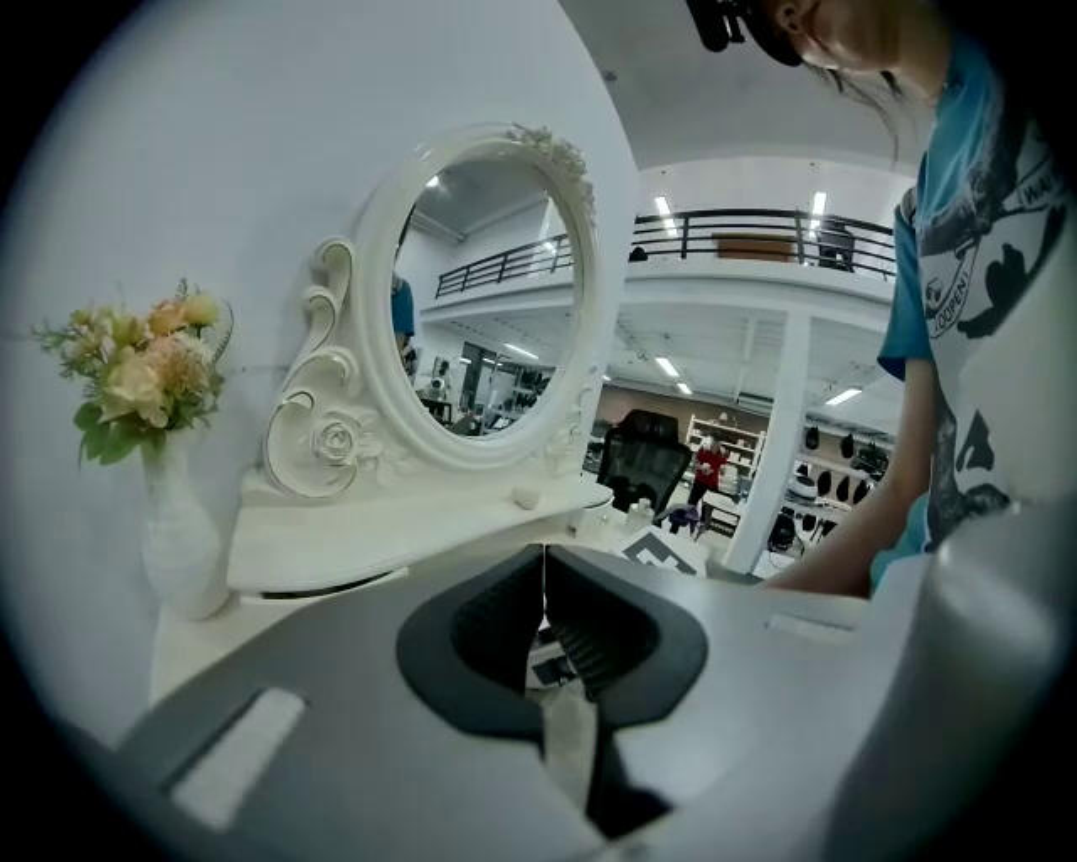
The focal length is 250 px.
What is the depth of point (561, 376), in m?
0.622
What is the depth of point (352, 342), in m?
0.253
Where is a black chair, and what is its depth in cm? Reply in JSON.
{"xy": [648, 458], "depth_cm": 137.0}
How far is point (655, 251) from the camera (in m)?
2.593
